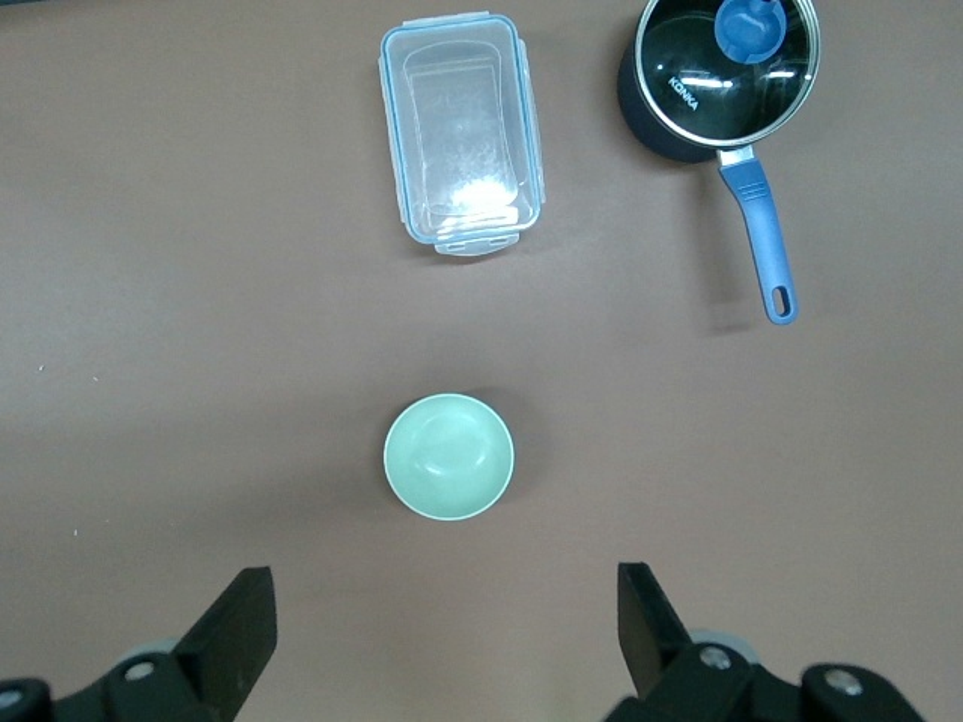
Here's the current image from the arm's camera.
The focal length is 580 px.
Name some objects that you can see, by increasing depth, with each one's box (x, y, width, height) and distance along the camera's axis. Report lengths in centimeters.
glass pot lid: [635, 0, 184, 147], 54.7 cm
saucepan with blue handle: [618, 0, 202, 325], 54.9 cm
clear plastic food container: [379, 12, 166, 244], 57.7 cm
mint green bowl: [384, 394, 131, 126], 63.9 cm

